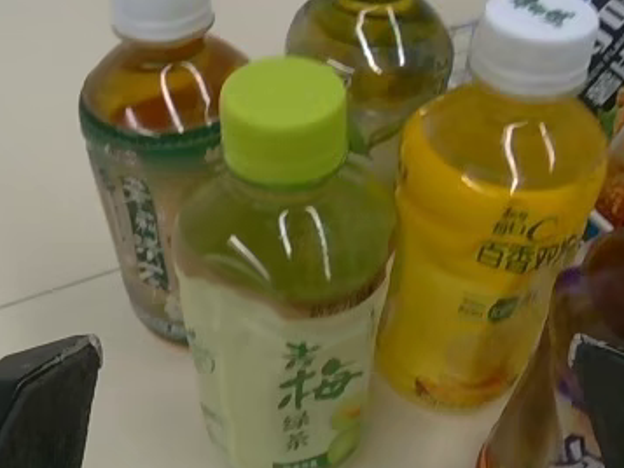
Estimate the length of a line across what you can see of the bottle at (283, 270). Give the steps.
True size ≈ 5.7 cm
Edge pixels: (176, 255), (385, 286)
Size in the image = sqrt((385 - 176)^2 + (286 - 255)^2) = 211 px
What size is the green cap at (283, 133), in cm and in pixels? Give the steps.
True size ≈ 3.2 cm
Edge pixels: (283, 58), (283, 185)
Size in the image = 185 - 58 = 127 px
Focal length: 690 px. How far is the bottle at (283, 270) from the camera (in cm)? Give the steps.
Depth = focal length * true size / size in the image = 690 * 5.7 / 211 = 18.6 cm
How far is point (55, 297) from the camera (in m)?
0.319
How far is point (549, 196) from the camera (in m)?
0.189
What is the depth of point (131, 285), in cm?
28.0
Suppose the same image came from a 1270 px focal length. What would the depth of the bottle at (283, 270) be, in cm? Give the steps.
Depth = focal length * true size / size in the image = 1270 * 5.7 / 211 = 34.3 cm
